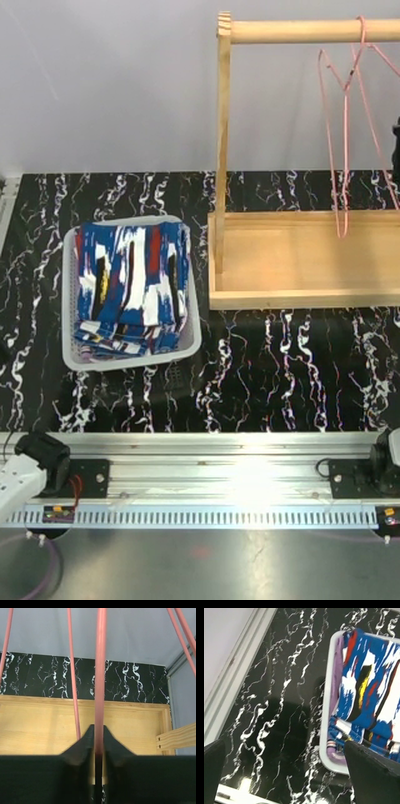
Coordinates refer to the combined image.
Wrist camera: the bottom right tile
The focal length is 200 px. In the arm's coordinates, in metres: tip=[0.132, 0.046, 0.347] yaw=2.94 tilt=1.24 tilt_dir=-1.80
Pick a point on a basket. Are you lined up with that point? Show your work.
Basket: pixel (325, 743)
Where the gripper would land if it went straight down: (278, 780)
Gap right in the image: about 0.089 m
Gap up in the image: about 0.064 m
Image right, in the arm's axes = (cos(yaw), sin(yaw)) = (cos(2.94), sin(2.94)) = (-0.980, 0.200)
Image up, in the arm's axes = (-sin(yaw), cos(yaw)) = (-0.200, -0.980)
Move = gap right * image right + gap up * image up = 0.089 * (-0.980, 0.200) + 0.064 * (-0.200, -0.980) = (-0.100, -0.045) m
New position = tip + move = (0.132, 0.046) + (-0.100, -0.045) = (0.032, 0.001) m
Length of the move = sqrt((-0.100)^2 + (-0.045)^2) = 0.110 m
Lined up (within 0.02 m)? 0.110 >= 0.02, so no
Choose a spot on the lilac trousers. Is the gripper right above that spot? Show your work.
Lilac trousers: pixel (337, 669)
Where the gripper would land if it went straight down: (278, 780)
Gap right in the image: about 0.131 m
Gap up in the image: about 0.247 m
Image right, in the arm's axes = (cos(yaw), sin(yaw)) = (cos(2.94), sin(2.94)) = (-0.980, 0.200)
Image up, in the arm's axes = (-sin(yaw), cos(yaw)) = (-0.200, -0.980)
Move = gap right * image right + gap up * image up = 0.131 * (-0.980, 0.200) + 0.247 * (-0.200, -0.980) = (-0.178, -0.216) m
New position = tip + move = (0.132, 0.046) + (-0.178, -0.216) = (-0.046, -0.170) m
Length of the move = sqrt((-0.178)^2 + (-0.216)^2) = 0.280 m
Lined up (within 0.02 m)? 0.280 >= 0.02, so no
